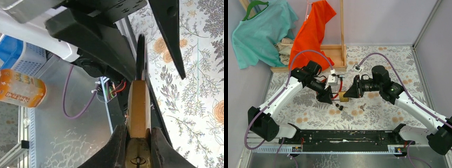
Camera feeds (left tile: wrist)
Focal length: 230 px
the surface at (30, 92) distance from lens: 78.2 cm
the surface at (180, 134)/the surface at (181, 42) closer to camera: the surface at (180, 134)
depth at the surface at (134, 167): 12.1 cm
